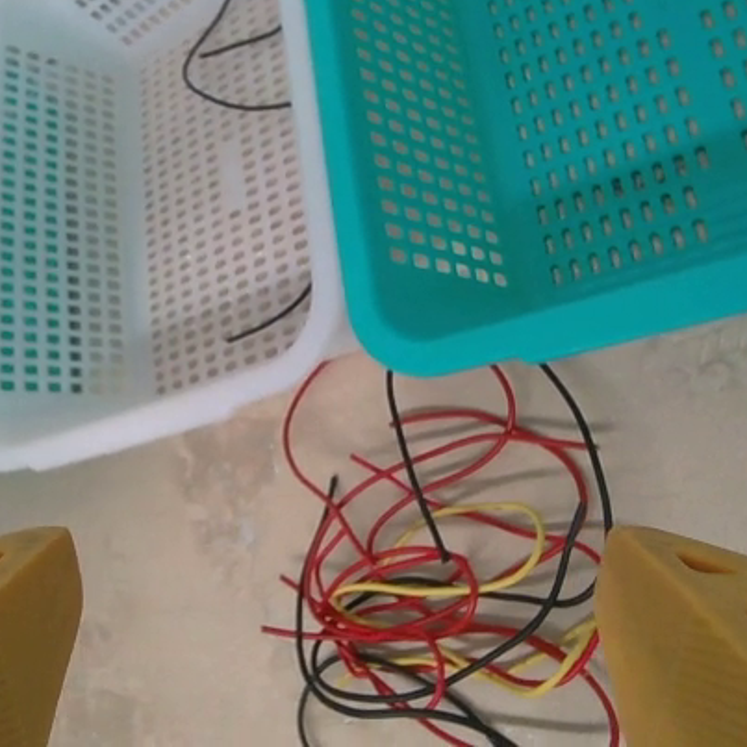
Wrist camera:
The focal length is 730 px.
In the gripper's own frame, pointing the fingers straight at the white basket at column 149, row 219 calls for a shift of 135 millimetres left and 109 millimetres down.
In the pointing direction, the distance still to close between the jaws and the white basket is 411 millimetres.
